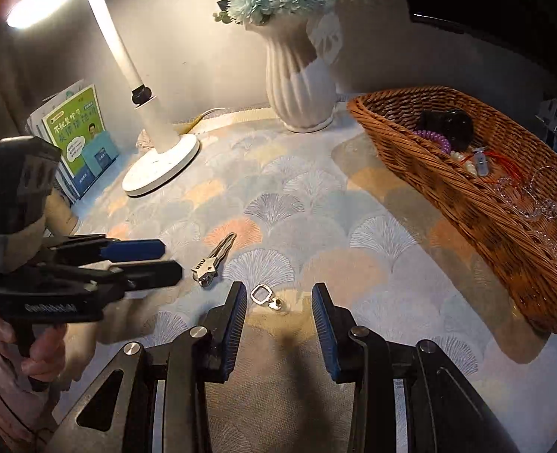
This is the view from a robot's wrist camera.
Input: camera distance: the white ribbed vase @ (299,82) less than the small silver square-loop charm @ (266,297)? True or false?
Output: false
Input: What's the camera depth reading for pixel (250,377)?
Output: 5 inches
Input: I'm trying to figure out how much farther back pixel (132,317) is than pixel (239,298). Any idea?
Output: 3 inches
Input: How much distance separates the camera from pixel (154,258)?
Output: 7 inches
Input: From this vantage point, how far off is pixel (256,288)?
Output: 6 inches
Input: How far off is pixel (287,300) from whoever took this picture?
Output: 6 inches
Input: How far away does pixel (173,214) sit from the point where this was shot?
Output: 10 inches
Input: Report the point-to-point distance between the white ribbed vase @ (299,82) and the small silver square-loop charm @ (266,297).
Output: 9 inches
